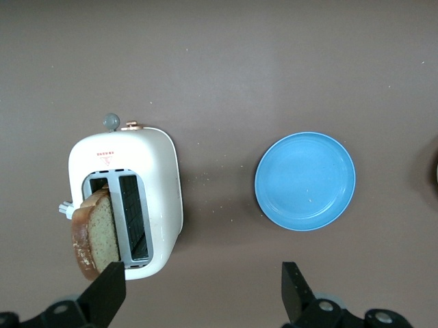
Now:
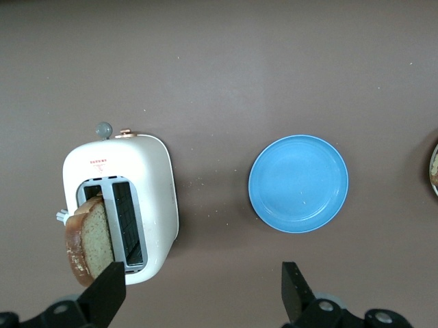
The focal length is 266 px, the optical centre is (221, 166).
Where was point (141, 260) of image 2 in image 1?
[146, 255]
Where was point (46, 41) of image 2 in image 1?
[51, 29]
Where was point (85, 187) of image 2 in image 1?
[91, 180]
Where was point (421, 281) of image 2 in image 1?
[424, 281]
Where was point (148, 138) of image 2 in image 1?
[154, 131]
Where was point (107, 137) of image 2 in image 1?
[114, 129]
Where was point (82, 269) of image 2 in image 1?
[88, 263]
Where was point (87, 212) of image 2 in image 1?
[94, 205]
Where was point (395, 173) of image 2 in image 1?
[403, 173]
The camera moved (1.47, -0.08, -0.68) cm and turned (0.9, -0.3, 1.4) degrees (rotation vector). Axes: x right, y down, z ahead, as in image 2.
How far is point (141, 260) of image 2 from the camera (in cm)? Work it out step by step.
Same point in image 1: (146, 255)
Lens distortion: small
Corrected for the turn = (146, 255) rotated by (-0.9, 0.3, -1.4) degrees = (149, 261)
Shift in x = 149 − 141 = 8 px, too small to triangulate
Depth ≈ 40.8 cm
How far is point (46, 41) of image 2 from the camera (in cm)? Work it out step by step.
Same point in image 1: (51, 29)
Lens distortion: small
Corrected for the turn = (51, 29) rotated by (-0.9, 0.3, -1.4) degrees = (51, 39)
Shift in x = 51 − 46 = 5 px, too small to triangulate
Depth ≈ 50.0 cm
